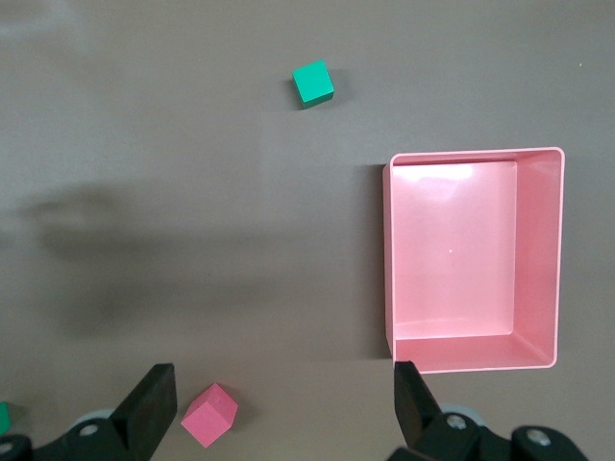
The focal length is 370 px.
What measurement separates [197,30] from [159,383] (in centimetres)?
59.6

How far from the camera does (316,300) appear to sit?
63.8 centimetres

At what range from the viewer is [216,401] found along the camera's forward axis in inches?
24.20

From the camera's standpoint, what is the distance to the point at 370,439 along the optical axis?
671mm

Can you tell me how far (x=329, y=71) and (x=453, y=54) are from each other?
19.7 centimetres

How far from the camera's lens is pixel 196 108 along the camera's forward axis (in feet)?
1.96

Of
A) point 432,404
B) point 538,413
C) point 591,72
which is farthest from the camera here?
point 538,413

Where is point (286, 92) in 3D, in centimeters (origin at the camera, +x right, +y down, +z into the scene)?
(-3.7, -22.3, 59.3)

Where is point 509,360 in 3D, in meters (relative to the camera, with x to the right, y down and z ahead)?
(0.303, 0.195, 0.558)

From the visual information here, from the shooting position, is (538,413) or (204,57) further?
(538,413)

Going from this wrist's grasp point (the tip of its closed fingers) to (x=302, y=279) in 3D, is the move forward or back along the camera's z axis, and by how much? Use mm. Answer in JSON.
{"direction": "forward", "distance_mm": 470}

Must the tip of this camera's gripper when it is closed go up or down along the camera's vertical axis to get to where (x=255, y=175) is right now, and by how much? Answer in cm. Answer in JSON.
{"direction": "up", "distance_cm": 15.3}

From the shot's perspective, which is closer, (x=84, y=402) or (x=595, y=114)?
(x=595, y=114)

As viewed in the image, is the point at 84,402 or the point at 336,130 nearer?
the point at 336,130

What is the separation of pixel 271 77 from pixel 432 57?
0.26 m

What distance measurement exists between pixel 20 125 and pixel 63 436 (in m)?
0.69

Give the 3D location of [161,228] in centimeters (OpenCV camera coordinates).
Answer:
(-24.9, -0.7, 62.4)

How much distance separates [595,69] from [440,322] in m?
0.47

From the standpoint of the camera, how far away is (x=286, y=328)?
645mm

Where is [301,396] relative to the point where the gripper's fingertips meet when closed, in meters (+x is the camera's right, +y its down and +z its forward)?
(-0.005, 0.234, 0.497)

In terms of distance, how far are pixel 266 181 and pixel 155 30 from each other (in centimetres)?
29.4

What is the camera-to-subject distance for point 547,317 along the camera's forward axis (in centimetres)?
55.0

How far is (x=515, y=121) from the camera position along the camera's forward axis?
1.953 ft

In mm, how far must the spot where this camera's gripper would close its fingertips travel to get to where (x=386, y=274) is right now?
467

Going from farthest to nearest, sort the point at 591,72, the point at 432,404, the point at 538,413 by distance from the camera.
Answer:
1. the point at 538,413
2. the point at 591,72
3. the point at 432,404

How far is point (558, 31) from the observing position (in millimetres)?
576

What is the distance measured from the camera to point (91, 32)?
1.914 ft
